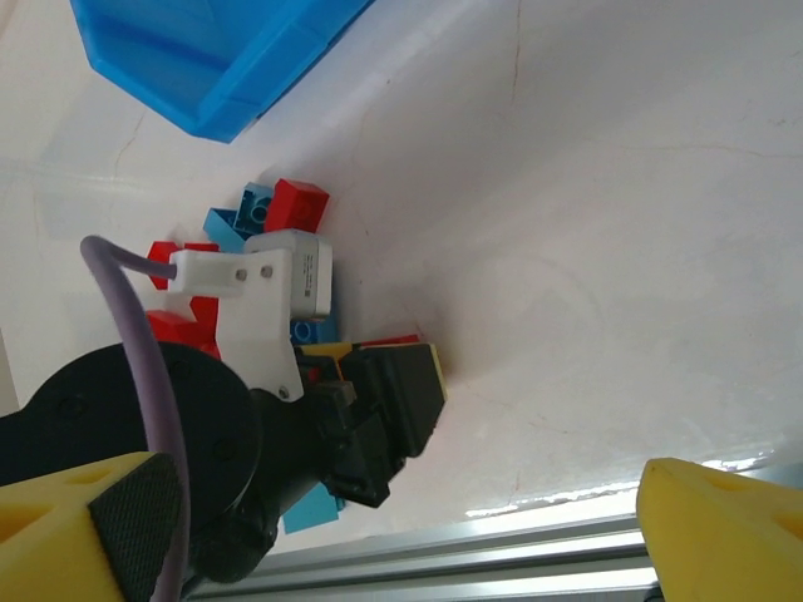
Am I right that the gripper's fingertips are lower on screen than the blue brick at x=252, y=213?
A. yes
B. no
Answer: A. yes
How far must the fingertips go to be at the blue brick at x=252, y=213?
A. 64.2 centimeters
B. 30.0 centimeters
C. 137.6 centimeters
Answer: B. 30.0 centimeters
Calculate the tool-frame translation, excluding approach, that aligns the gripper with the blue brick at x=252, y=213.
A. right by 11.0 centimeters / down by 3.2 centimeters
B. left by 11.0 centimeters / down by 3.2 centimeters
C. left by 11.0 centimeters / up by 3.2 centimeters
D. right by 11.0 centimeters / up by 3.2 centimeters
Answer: B. left by 11.0 centimeters / down by 3.2 centimeters
